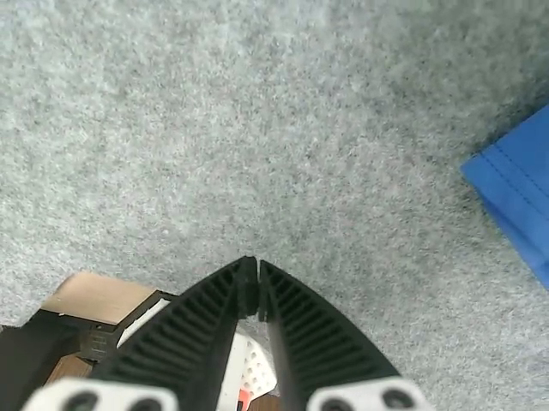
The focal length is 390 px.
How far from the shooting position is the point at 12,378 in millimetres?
233

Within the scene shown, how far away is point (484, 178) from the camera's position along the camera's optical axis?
0.540ft

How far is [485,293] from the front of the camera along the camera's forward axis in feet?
0.731

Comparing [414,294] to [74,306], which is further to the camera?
[74,306]

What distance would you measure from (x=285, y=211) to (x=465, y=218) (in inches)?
3.63

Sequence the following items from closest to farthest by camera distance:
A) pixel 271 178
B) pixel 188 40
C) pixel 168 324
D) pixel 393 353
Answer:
pixel 168 324
pixel 188 40
pixel 271 178
pixel 393 353

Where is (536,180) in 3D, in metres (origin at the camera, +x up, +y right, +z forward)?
(0.010, 0.100, 0.153)

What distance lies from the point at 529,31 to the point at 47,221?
24.6 centimetres

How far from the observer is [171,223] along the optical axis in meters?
0.207

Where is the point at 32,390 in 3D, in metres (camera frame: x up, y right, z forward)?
(-0.114, -0.154, 0.237)

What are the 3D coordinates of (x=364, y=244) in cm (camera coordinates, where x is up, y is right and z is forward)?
(-2.1, 4.4, 20.7)

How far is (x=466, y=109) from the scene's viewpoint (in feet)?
0.552

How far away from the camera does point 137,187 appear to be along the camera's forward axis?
7.85 inches

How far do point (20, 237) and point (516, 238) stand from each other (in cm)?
25.9

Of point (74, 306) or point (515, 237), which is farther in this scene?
point (74, 306)

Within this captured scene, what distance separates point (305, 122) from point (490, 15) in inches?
3.24

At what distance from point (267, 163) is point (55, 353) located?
0.200m

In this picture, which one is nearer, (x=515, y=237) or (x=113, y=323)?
(x=515, y=237)

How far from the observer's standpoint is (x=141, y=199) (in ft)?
0.663

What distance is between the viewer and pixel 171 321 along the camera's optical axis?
0.323 ft

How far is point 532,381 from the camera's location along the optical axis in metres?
0.257

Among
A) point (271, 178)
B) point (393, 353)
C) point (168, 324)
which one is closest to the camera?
point (168, 324)
